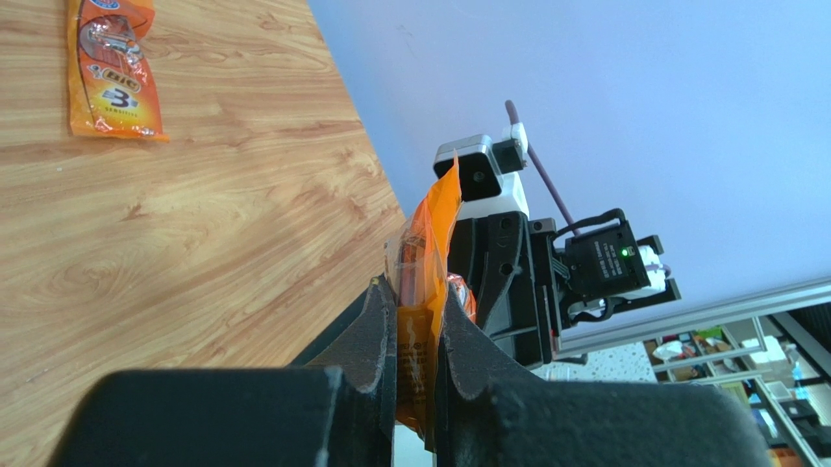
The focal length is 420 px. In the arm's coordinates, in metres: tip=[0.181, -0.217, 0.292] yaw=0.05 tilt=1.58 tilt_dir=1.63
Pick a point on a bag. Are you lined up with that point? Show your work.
Bag: at (426, 243)
Spot straight below the gripper: (38, 422)
Error right in the image ~ -0.020 m, after correcting for the viewing angle (in raw pixels, the point is right of the landing spot)
Error up in the image ~ 0.000 m
Image right, in the arm's axes = (cos(yaw), sin(yaw)) = (cos(0.05), sin(0.05)) = (0.999, 0.050)
Image up, in the arm's axes = (-sin(yaw), cos(yaw)) = (-0.050, 0.999)
Move = error right * image right + error up * image up = -0.020 * (0.999, 0.050) + 0.000 * (-0.050, 0.999) = (-0.020, -0.001) m
New position = tip + move = (0.181, -0.217) + (-0.020, -0.001) = (0.161, -0.218) m
Distance to move = sqrt((-0.020)**2 + (-0.001)**2) = 0.02002 m
Lined up (within 0.02 m)? 0.02002 >= 0.02, so no
